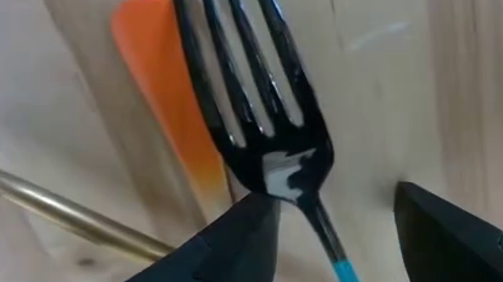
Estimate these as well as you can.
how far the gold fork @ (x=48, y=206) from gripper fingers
7.8 cm

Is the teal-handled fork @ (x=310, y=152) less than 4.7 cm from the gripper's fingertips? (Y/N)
Y

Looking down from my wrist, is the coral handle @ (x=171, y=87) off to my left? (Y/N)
Y

